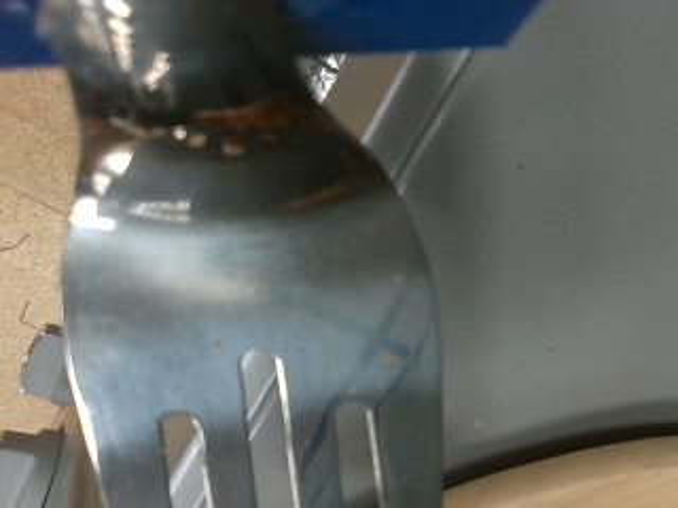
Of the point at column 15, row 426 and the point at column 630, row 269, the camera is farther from the point at column 15, row 426.
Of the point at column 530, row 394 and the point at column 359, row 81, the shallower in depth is the point at column 359, row 81.
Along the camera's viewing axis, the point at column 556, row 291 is 5.1 in out.
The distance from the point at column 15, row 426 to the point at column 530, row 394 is 16.5 in.
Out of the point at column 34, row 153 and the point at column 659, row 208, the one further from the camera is the point at column 34, row 153.
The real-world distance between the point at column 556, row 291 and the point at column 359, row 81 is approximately 2.2 in.
